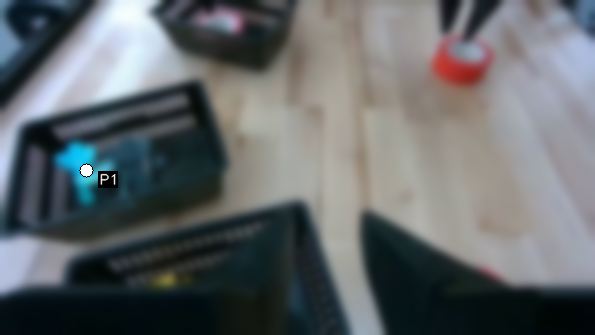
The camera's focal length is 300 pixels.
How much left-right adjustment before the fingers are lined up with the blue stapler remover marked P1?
18.9 cm left
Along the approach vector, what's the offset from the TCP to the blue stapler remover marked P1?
13.7 cm
